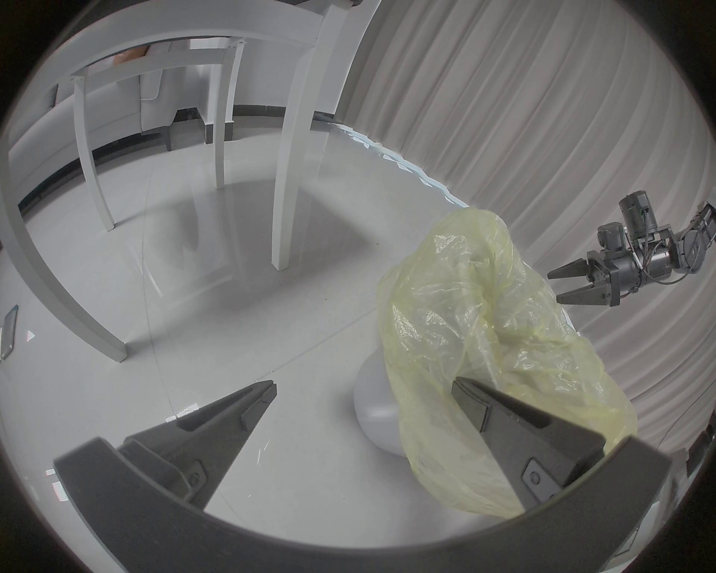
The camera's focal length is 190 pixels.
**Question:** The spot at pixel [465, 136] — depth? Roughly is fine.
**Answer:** The spot at pixel [465, 136] sits about 0.93 metres away.

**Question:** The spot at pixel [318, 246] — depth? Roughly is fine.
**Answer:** The spot at pixel [318, 246] sits about 0.45 metres away.

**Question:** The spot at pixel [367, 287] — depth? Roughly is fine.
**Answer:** The spot at pixel [367, 287] sits about 0.43 metres away.

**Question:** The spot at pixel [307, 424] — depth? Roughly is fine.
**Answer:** The spot at pixel [307, 424] sits about 0.23 metres away.

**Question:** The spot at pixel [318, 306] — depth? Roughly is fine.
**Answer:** The spot at pixel [318, 306] sits about 0.36 metres away.

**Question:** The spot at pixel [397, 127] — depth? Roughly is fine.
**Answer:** The spot at pixel [397, 127] sits about 1.18 metres away.

